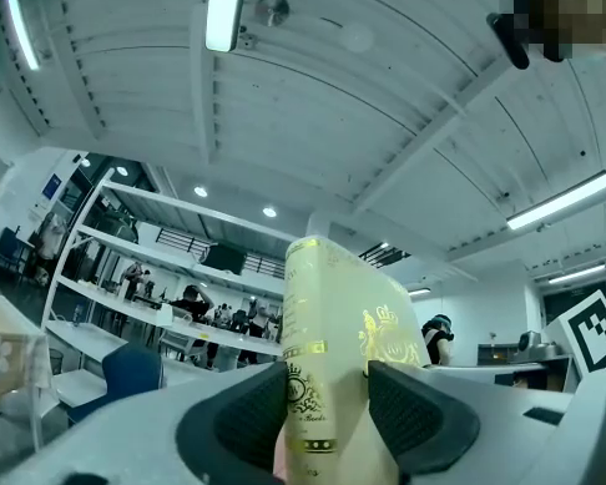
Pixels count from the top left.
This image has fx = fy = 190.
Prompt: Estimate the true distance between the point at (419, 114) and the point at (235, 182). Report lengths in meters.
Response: Approx. 1.983 meters.

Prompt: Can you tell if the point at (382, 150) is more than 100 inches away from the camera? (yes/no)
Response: No.

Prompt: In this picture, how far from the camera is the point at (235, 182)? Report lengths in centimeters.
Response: Approx. 218.4 centimeters.

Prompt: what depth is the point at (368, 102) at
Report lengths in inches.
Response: Approx. 52.1 inches.

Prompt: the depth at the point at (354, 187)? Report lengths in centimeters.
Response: Approx. 221.7 centimeters.

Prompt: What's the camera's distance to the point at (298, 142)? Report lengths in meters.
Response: Approx. 1.868 meters.

